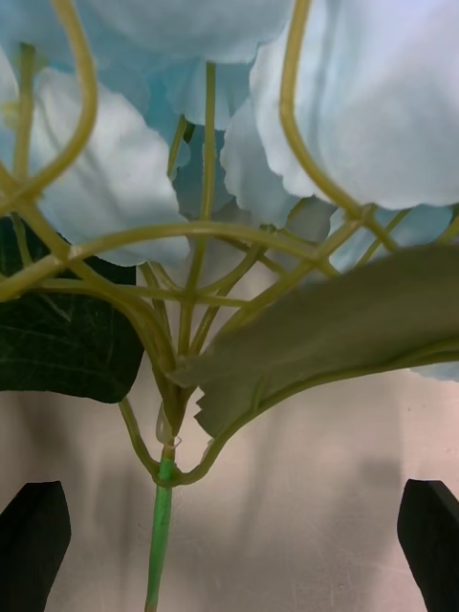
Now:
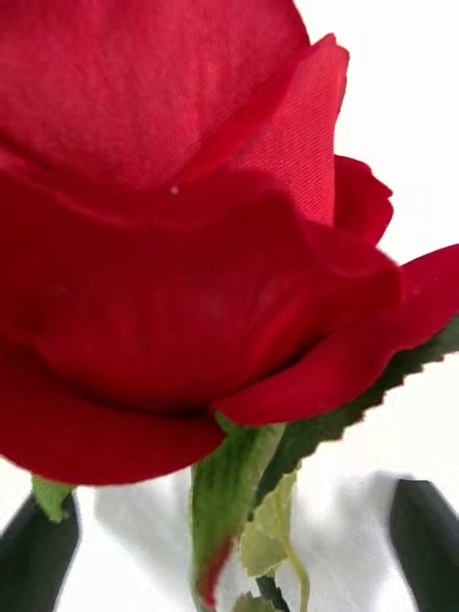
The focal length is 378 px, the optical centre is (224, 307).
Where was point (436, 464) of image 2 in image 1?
out of view
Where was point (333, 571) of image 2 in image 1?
out of view
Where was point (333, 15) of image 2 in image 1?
out of view
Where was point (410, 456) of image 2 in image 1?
out of view
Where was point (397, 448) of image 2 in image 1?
out of view
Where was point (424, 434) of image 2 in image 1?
out of view
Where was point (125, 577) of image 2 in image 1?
out of view
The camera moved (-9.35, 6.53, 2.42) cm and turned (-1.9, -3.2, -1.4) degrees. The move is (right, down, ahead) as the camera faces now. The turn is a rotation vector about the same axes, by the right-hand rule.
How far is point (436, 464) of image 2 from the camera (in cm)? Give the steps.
Match in image 1: out of view, so can't triangulate
Estimated depth: about 9.8 cm
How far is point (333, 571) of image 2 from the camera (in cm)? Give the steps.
Match in image 1: out of view, so can't triangulate
Estimated depth: about 10.3 cm
